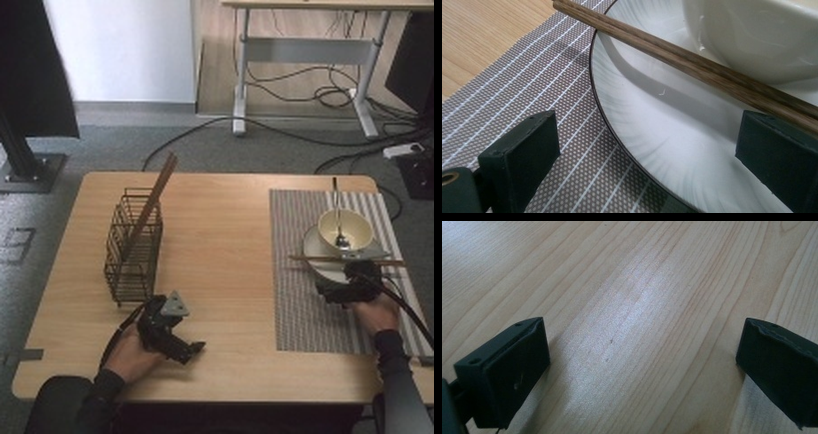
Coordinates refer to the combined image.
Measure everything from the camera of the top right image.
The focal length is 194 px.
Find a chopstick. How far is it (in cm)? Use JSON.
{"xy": [689, 62], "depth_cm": 9.7}
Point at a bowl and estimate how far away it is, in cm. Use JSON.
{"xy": [753, 30], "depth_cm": 7.0}
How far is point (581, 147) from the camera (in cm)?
11.2
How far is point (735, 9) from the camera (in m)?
0.069
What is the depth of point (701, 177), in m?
0.093
